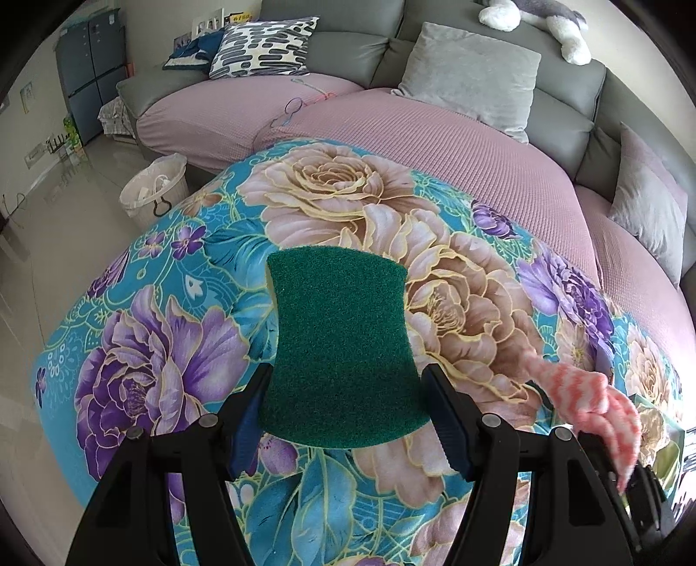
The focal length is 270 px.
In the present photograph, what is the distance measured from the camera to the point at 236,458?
0.206 feet

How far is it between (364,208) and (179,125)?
0.75 meters

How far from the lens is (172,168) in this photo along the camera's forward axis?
24.78 inches

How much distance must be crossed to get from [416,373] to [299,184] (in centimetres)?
27.6

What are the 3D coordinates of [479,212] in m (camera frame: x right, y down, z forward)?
(0.180, -0.119, 0.320)

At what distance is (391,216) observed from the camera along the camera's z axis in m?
0.29

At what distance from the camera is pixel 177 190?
2.049 ft

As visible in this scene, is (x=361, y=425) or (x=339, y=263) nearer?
(x=361, y=425)

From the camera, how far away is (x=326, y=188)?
30.2 cm

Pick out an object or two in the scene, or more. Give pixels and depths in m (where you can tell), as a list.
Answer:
- sponge [339,348]: 0.102 m
- floral cloth [183,331]: 0.202 m
- white basket [152,192]

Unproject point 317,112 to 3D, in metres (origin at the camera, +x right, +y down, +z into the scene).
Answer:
(-0.064, -0.411, 0.481)

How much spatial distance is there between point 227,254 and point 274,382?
0.617ft

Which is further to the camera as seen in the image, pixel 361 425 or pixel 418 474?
pixel 418 474

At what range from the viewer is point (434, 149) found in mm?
409

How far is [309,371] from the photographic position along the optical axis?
9.6 centimetres

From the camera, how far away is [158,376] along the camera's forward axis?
17.8cm
